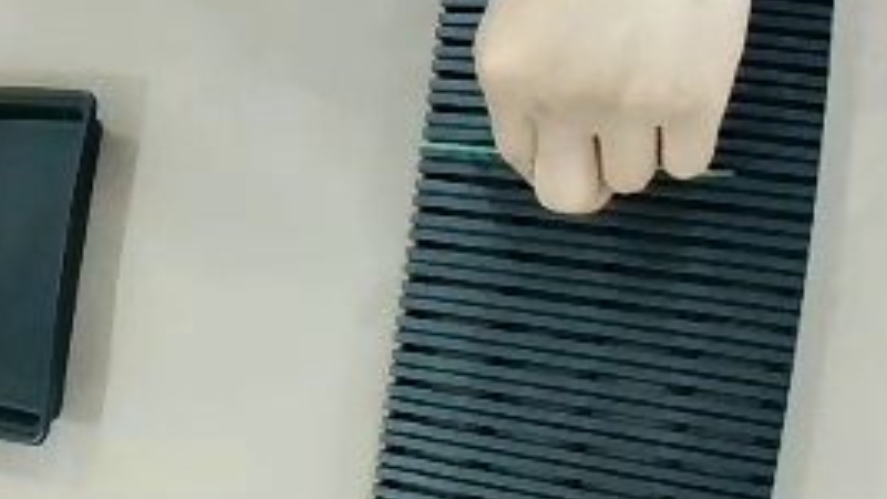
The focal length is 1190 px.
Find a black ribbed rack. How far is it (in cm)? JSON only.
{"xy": [592, 367], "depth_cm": 50.9}
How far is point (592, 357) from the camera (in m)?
0.510
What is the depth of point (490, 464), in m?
0.529
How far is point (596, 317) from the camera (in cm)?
50.8
